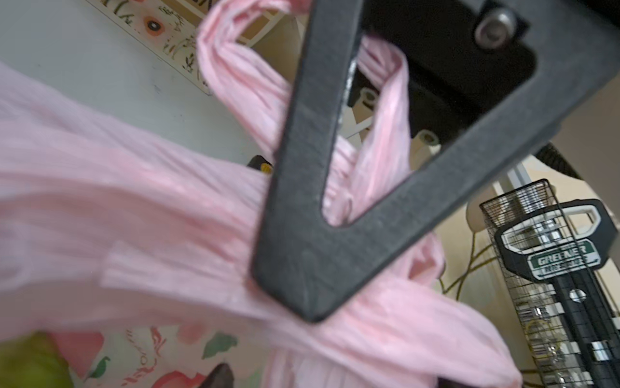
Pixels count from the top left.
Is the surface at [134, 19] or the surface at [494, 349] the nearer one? The surface at [494, 349].
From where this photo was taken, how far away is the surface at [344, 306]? 6.2 cm.
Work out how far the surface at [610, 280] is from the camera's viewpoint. 34.8 cm.
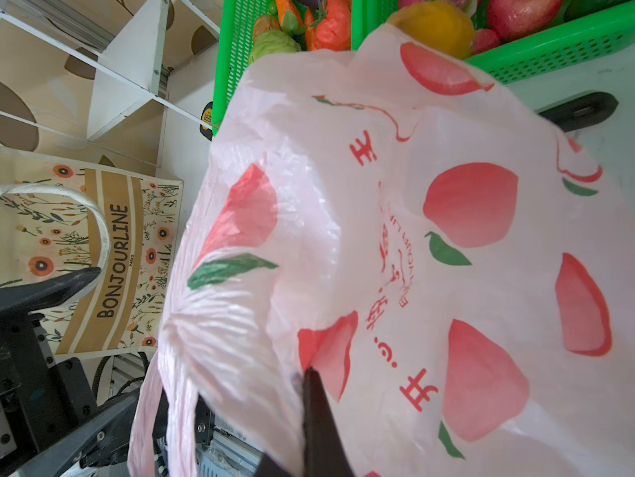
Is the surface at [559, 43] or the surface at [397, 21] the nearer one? The surface at [559, 43].
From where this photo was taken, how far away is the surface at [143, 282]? 54.9 cm.
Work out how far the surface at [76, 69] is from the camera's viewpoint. 62.4 cm.
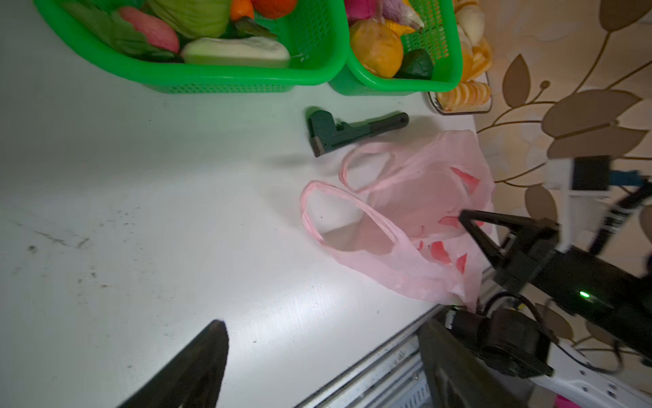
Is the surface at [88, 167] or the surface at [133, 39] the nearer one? The surface at [133, 39].
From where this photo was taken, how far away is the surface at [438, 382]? 8.2 cm.
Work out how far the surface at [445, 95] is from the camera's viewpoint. 49.5 cm.
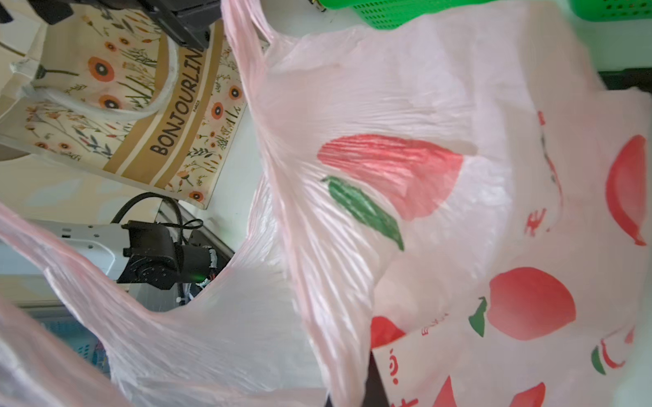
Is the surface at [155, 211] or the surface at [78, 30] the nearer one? The surface at [78, 30].
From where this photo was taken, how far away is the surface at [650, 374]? 17.4 cm.
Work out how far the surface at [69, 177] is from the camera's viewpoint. 64.9 cm.
